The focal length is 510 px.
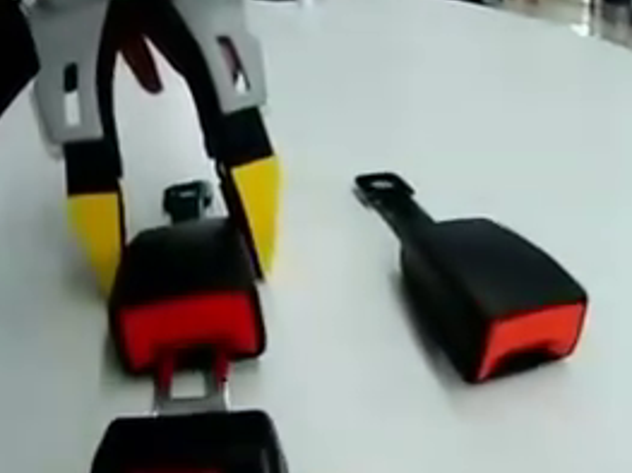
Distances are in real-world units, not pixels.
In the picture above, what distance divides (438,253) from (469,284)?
2.3 cm

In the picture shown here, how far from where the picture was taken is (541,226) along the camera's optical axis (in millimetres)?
259

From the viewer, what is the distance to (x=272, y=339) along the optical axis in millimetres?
182

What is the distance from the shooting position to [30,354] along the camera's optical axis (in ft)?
0.553

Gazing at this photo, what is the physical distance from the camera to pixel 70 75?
177 millimetres

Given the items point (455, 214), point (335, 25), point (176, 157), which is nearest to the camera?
point (455, 214)

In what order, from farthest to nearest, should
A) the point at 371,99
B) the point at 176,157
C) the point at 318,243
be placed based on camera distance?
the point at 371,99 → the point at 176,157 → the point at 318,243

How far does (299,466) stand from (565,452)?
3.47 inches

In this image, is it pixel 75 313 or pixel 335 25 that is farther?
pixel 335 25

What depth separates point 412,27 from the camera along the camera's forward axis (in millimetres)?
854

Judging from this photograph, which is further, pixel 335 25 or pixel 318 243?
pixel 335 25

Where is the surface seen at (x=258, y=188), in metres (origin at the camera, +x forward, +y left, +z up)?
(0.207, 0.023, 0.020)

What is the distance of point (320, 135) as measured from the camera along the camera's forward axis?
36.3 cm

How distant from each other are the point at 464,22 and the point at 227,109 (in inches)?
36.57

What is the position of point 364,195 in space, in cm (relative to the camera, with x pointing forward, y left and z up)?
(27.8, -2.7, 2.2)

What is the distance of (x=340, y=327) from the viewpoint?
0.189 meters

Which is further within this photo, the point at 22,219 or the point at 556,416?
the point at 22,219

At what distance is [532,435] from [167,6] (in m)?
0.207

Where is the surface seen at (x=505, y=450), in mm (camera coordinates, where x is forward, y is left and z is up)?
(142, -63, -63)

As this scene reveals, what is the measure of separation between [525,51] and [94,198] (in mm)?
736

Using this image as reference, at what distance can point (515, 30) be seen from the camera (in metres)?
0.932

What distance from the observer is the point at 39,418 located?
0.142 metres

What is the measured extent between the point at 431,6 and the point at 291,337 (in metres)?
1.221
